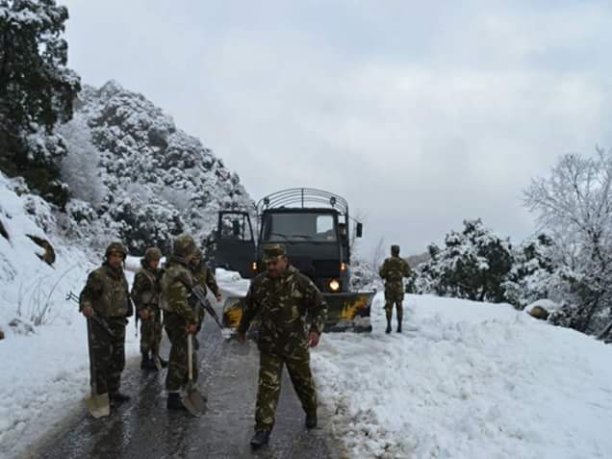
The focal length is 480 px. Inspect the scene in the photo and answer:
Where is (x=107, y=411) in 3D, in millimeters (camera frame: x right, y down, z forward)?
(-2155, 1972, 5200)

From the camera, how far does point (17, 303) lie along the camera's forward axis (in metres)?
8.11

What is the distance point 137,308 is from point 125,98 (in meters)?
73.5

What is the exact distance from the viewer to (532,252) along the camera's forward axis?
848 inches

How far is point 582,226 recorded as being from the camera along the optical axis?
16.0 m

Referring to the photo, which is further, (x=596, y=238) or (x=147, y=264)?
(x=596, y=238)

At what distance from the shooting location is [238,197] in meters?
63.0

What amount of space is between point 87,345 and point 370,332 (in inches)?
215

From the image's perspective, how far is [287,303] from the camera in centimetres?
470

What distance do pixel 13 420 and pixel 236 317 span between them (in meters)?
4.84

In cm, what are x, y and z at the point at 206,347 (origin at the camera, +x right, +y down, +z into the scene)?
(-184, 219, 889)

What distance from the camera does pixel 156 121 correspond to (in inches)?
2692

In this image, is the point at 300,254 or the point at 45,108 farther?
the point at 45,108

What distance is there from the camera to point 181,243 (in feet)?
18.2

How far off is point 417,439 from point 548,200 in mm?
14380

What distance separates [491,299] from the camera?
2286 centimetres

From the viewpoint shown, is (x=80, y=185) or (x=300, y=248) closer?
(x=300, y=248)

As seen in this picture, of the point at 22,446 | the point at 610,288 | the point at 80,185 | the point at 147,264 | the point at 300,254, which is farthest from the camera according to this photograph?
the point at 80,185

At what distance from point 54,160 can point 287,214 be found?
13593mm

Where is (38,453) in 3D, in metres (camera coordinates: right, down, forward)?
(-2.35, 1.96, 4.19)

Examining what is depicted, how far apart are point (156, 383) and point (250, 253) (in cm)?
467

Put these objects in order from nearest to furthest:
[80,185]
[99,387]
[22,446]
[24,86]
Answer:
[22,446] → [99,387] → [24,86] → [80,185]

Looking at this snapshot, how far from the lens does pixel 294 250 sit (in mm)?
10287
